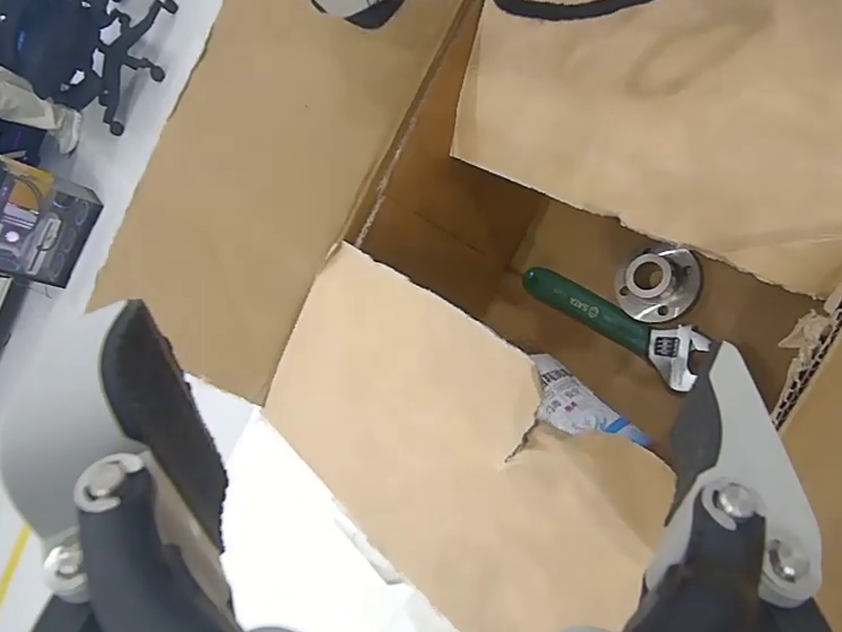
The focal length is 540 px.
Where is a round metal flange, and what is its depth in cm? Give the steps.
Pixel: (660, 284)
Edge pixels: (635, 256), (684, 311)
Apparent span = sqrt((684 - 635)**2 + (311 - 256)**2) = 74 px
Real span ~ 4.8 cm
Depth = focal length * real span / apparent span = 540 * 4.8 / 74 = 35.0 cm
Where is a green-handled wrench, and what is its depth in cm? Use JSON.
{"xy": [670, 351], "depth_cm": 34.8}
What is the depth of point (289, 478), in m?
0.540
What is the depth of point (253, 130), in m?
0.311
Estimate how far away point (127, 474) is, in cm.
7.9
